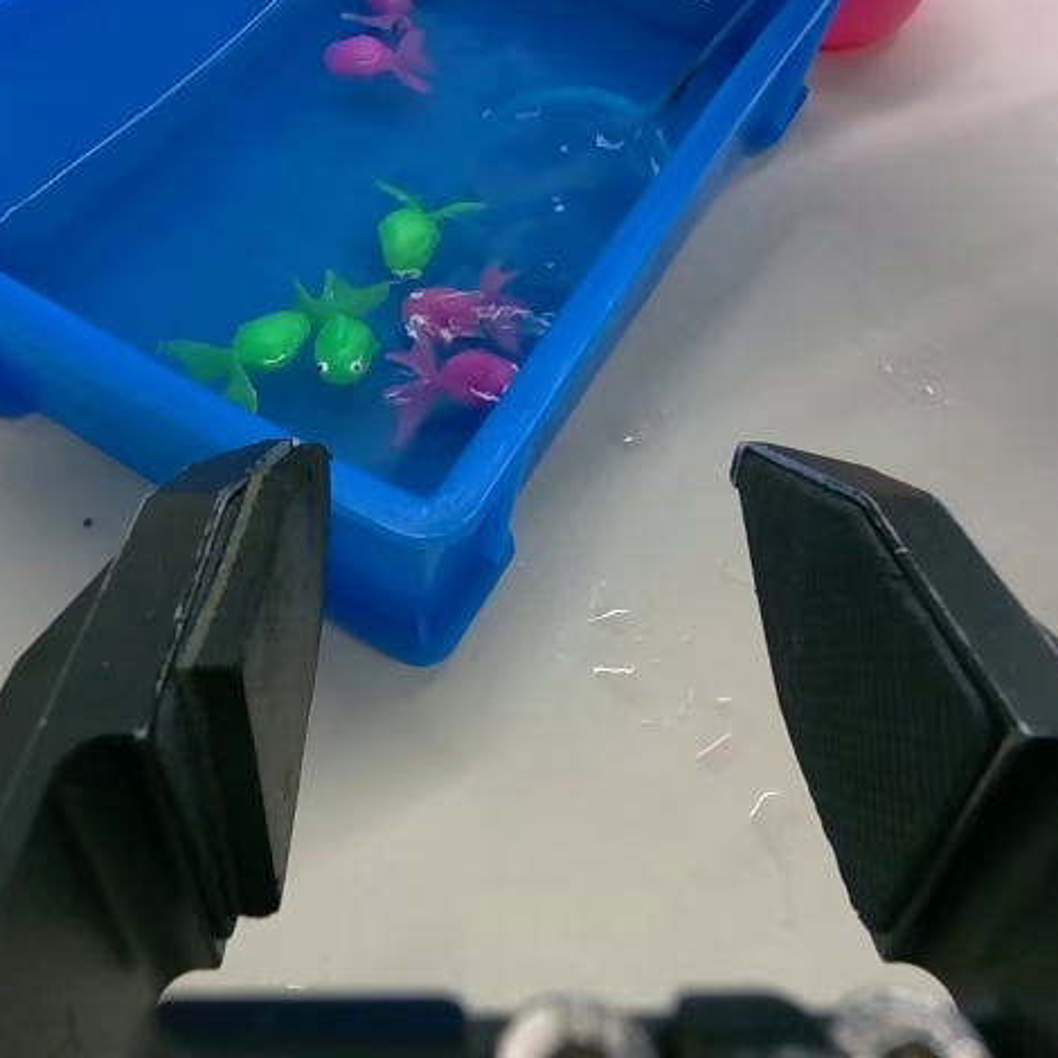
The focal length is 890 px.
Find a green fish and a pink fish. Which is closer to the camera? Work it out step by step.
Green fish: pixel (413, 226), depth ≈ 26.2 cm
Pink fish: pixel (356, 57), depth ≈ 30.2 cm
Depths: 26.2 < 30.2
Answer: green fish
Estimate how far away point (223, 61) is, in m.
0.29
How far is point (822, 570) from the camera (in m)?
0.08
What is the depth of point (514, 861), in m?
0.20
